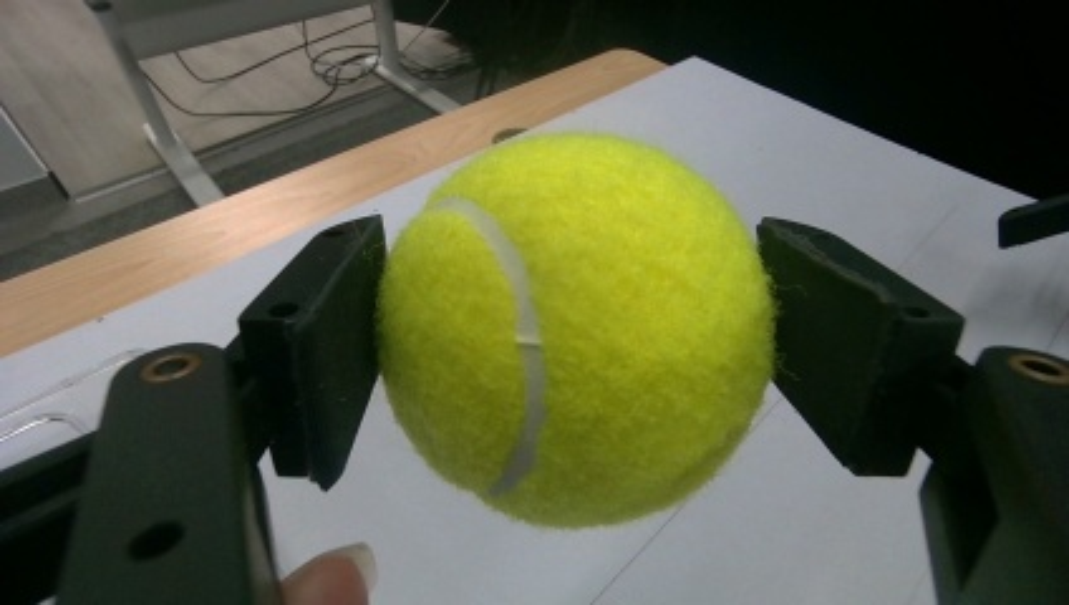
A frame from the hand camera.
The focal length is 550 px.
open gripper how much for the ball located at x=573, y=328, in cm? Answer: 6.8
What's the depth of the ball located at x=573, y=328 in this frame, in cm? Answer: 7.9
